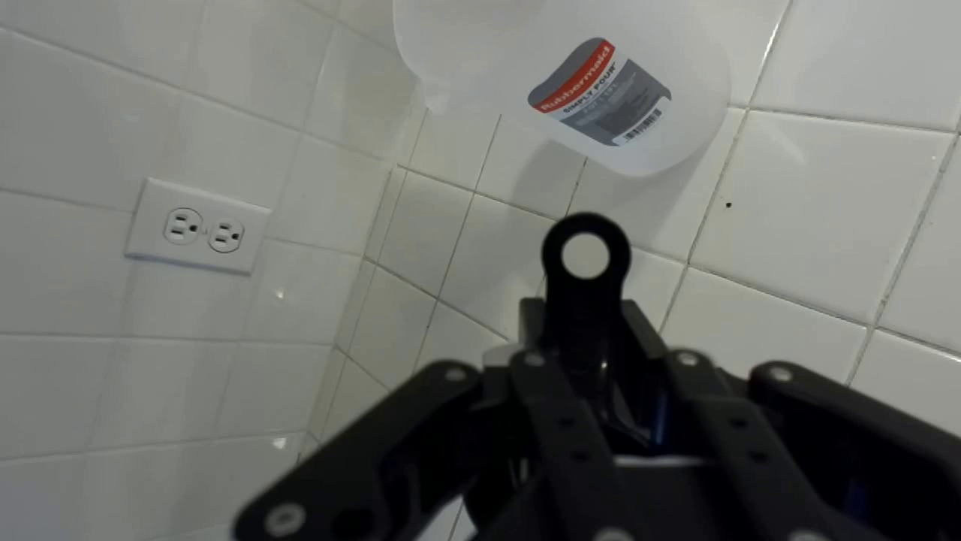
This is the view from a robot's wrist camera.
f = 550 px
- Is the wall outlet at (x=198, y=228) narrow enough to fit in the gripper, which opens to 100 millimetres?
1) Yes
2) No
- 1
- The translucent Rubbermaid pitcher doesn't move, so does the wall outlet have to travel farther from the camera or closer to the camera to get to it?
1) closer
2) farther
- 1
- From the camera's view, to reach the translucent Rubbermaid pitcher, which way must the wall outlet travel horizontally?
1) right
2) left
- 1
